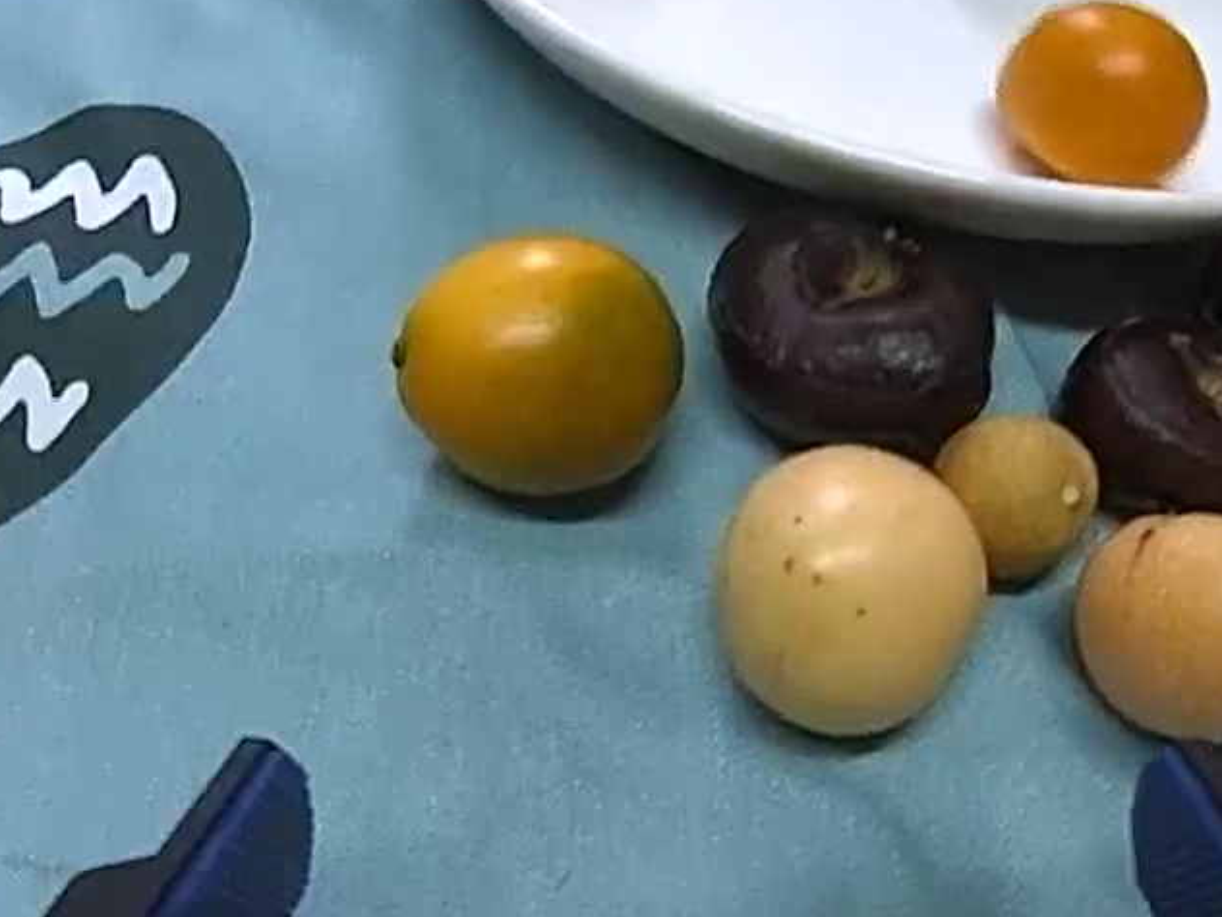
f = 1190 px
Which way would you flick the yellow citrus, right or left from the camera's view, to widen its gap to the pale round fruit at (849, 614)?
left
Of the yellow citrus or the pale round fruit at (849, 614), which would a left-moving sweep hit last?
the yellow citrus
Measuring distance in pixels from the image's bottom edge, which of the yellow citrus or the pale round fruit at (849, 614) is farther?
the yellow citrus
